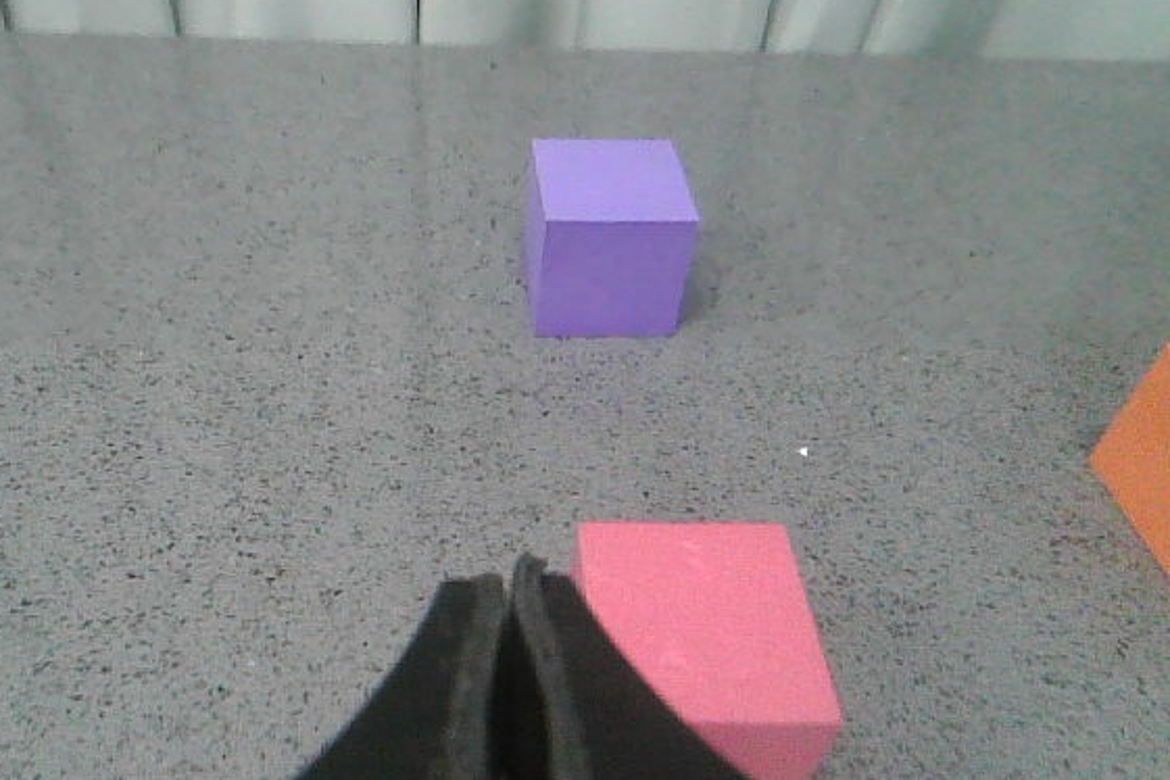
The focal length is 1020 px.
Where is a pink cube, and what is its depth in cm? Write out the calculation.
Position in the image: (703, 605)
Edge pixels: (645, 522), (832, 742)
Span in pixels = √((832 − 645)² + (742 − 522)²) = 289 px
Actual span ≈ 7.3 cm
Distance from the camera = focal length × actual span / span in pixels = 1020 × 7.3 / 289 = 25.8 cm
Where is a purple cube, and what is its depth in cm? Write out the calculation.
Position in the image: (612, 220)
Edge pixels: (613, 140), (613, 334)
Span in pixels = 334 − 140 = 194 px
Actual span ≈ 8.1 cm
Distance from the camera = focal length × actual span / span in pixels = 1020 × 8.1 / 194 = 42.6 cm
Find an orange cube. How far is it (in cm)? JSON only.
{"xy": [1131, 459], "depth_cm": 37.6}
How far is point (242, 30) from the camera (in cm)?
61.8
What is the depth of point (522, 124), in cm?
56.1
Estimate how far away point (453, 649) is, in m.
0.100
